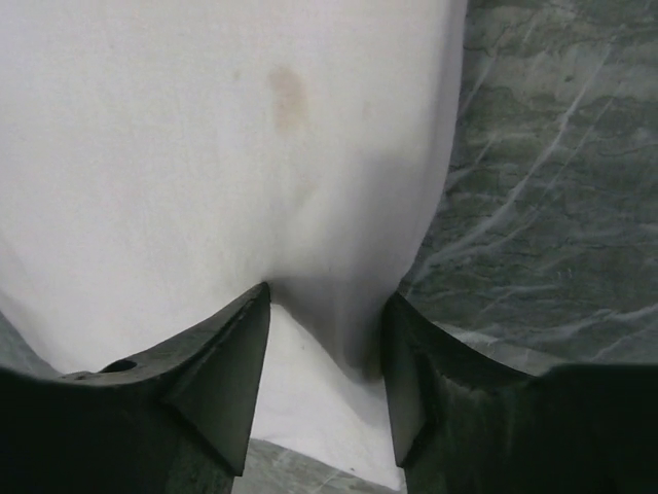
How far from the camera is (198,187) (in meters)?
0.134

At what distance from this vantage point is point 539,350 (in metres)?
0.136

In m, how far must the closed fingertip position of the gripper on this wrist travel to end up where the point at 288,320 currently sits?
0.016

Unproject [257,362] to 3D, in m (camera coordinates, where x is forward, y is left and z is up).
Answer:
(0.129, 0.026, -0.038)

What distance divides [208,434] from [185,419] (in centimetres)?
1.5

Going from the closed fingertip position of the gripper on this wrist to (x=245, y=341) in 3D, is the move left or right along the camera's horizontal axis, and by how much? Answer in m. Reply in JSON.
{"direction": "left", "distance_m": 0.020}

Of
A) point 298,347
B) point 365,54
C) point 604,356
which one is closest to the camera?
point 365,54

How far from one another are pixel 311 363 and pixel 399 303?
5.5 centimetres

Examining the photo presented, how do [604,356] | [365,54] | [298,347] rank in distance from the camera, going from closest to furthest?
1. [365,54]
2. [604,356]
3. [298,347]

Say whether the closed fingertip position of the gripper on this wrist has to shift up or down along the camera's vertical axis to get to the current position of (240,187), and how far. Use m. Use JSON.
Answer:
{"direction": "up", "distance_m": 0.036}

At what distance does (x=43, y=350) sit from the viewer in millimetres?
235

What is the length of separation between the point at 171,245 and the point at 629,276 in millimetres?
151

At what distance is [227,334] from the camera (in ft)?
0.319

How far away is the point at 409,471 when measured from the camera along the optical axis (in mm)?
88

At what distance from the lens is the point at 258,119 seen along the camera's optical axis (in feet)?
0.372

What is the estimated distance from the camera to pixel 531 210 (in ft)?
0.376

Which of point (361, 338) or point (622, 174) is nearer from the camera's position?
point (622, 174)

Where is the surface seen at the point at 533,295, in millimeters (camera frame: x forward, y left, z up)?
(127, -62, -16)

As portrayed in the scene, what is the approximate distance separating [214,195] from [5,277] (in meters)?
0.156

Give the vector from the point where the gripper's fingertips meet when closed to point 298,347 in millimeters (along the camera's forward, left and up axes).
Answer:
(7, 10, -21)

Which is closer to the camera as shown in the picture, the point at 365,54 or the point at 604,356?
the point at 365,54

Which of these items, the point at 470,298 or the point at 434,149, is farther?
the point at 470,298

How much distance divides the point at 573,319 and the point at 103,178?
16.9 centimetres

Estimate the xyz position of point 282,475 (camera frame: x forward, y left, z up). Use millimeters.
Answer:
(253, 35, -146)

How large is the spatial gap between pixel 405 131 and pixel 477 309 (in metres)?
0.069

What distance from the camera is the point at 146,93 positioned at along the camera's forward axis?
4.85 inches

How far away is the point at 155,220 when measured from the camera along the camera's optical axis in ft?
0.487
